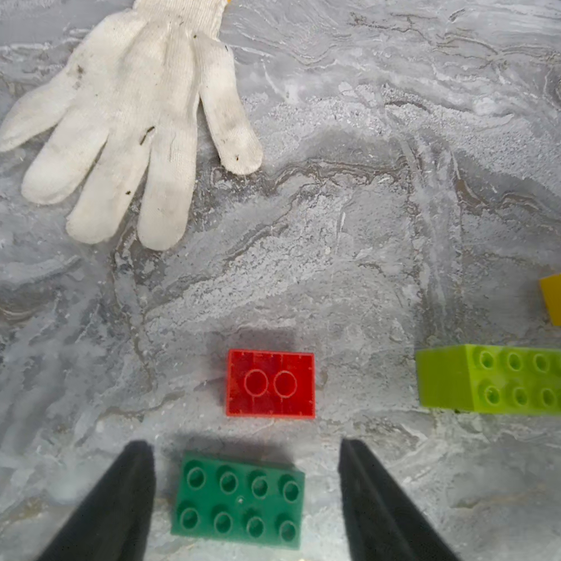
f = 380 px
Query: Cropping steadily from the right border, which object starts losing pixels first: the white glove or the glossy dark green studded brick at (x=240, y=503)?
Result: the glossy dark green studded brick
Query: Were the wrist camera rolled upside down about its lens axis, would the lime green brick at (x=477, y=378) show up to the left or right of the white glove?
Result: left
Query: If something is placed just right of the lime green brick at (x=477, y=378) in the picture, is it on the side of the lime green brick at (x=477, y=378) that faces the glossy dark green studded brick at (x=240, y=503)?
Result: no
